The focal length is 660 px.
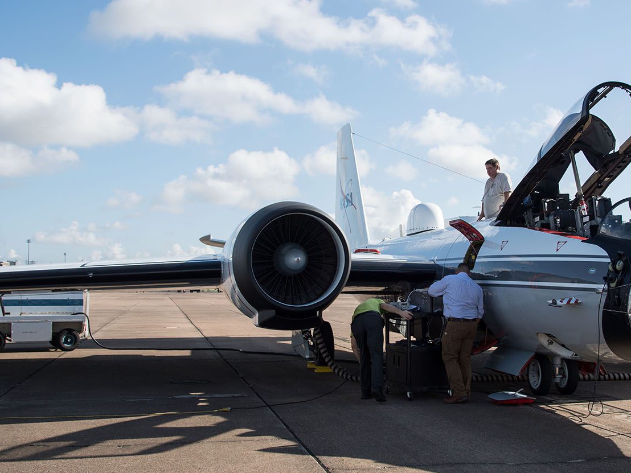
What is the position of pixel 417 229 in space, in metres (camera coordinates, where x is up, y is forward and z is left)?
(0.15, 14.66, -2.30)

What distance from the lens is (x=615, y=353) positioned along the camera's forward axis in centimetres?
655

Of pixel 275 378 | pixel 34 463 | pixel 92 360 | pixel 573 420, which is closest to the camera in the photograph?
pixel 34 463

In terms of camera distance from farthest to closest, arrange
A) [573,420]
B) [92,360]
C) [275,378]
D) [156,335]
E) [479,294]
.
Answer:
[156,335] → [92,360] → [275,378] → [479,294] → [573,420]

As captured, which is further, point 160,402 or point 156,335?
point 156,335

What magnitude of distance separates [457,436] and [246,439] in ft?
6.58

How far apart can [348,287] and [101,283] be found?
4097 mm

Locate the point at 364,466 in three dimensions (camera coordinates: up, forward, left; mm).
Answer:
(-1831, 5211, -391)

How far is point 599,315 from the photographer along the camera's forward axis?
21.5 ft

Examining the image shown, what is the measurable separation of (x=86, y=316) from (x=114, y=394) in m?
6.42

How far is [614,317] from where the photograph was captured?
20.9 feet

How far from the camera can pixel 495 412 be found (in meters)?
7.45

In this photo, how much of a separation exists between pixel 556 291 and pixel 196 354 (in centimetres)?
915

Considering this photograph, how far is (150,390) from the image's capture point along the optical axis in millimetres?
9487

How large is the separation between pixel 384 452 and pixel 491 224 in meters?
4.78

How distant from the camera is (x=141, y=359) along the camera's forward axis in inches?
533

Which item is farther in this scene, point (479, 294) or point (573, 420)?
point (479, 294)

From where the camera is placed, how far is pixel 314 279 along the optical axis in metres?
9.14

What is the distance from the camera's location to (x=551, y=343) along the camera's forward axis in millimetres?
7653

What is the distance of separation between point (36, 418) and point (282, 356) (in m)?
7.02

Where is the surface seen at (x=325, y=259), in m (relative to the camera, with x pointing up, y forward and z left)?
(-0.32, 9.13, -0.15)

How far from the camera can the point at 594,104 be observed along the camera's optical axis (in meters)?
7.97

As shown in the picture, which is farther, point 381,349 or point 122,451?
point 381,349
